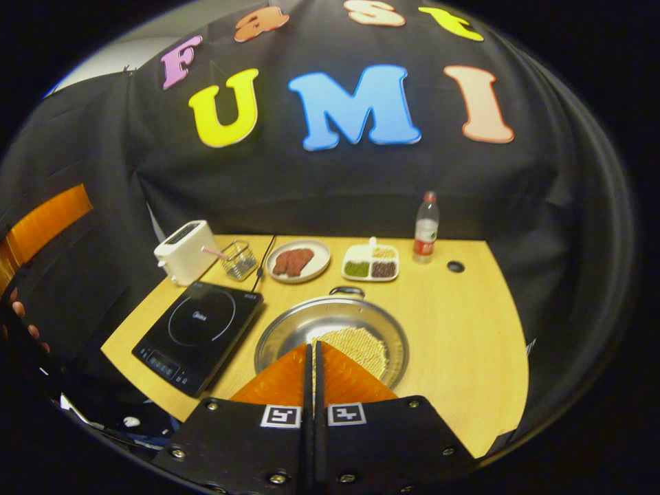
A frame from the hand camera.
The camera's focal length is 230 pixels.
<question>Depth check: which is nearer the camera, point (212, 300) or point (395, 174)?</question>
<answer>Point (212, 300).</answer>
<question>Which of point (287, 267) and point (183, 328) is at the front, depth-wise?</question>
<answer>Point (183, 328).</answer>
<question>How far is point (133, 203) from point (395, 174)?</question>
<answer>1067 millimeters.</answer>
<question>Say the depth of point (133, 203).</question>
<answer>675 millimeters.</answer>
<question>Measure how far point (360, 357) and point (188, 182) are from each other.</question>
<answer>896 millimeters.</answer>
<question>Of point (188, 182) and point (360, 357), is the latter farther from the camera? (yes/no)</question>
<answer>No.</answer>
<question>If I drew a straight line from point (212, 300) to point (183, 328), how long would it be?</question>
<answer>115 millimeters.</answer>
